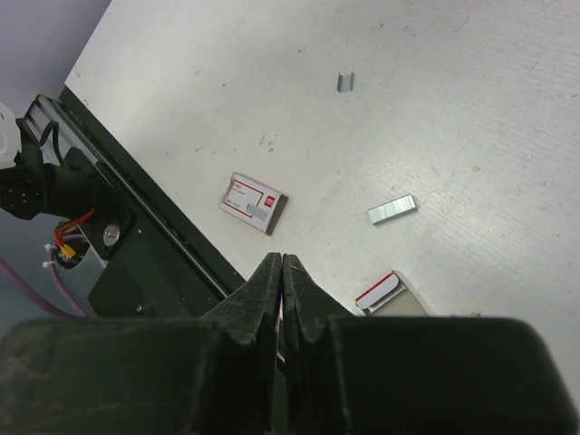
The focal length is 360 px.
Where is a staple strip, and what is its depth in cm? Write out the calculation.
Location: (391, 208)
Opposite edges: (371, 218), (414, 201)
Apparent size = √((414 − 371)² + (218 − 201)²) = 46 px
Physical size ≈ 3.5 cm
Distance from the camera = focal length × physical size / apparent size = 360 × 3.5 / 46 = 27.4 cm
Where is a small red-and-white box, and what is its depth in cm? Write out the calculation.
Location: (252, 202)
Opposite edges: (243, 221), (262, 183)
Apparent size = √((262 − 243)² + (221 − 183)²) = 42 px
Physical size ≈ 4.0 cm
Distance from the camera = focal length × physical size / apparent size = 360 × 4.0 / 42 = 34.3 cm
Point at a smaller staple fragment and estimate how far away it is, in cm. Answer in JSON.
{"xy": [344, 82], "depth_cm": 33.1}
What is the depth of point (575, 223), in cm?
22.6
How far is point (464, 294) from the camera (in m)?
0.248
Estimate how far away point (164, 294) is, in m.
0.387
